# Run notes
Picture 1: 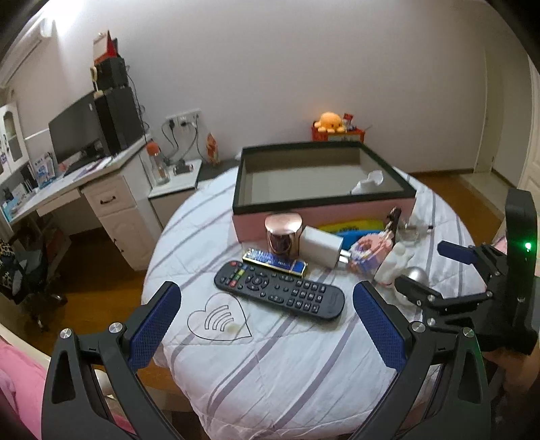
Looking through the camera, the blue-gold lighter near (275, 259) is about 245 mm away.
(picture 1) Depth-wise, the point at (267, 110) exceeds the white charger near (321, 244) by 982 mm.
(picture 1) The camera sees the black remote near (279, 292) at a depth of 209 mm.
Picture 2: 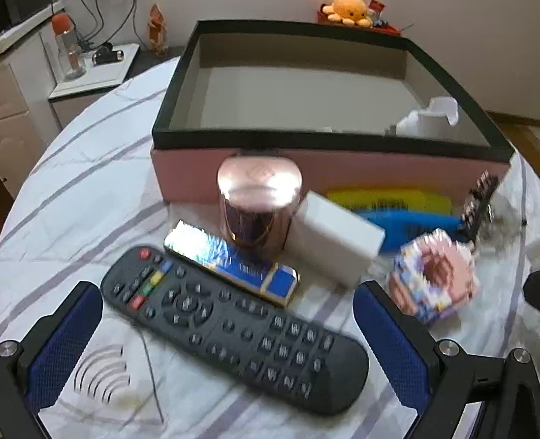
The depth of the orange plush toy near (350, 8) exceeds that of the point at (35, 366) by 868 mm.
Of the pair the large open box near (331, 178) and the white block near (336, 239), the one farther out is the large open box.
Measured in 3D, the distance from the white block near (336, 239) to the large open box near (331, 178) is 53 mm.
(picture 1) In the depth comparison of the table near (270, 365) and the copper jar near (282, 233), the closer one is the table.
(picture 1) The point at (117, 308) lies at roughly 954 mm from the camera.
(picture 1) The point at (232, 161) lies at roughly 1325 mm from the camera.
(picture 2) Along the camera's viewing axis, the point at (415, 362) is 72 mm out.
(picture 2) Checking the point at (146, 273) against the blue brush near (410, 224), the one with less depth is the point at (146, 273).
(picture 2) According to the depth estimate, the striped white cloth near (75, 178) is 203 mm from the camera.
